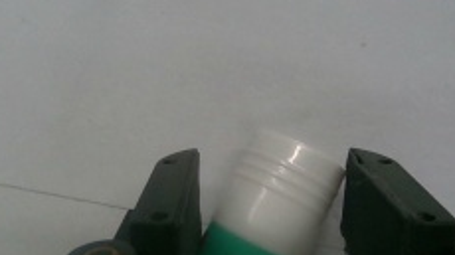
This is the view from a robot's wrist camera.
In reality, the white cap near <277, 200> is 2.0 cm wide.
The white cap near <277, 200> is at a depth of 8.3 cm.
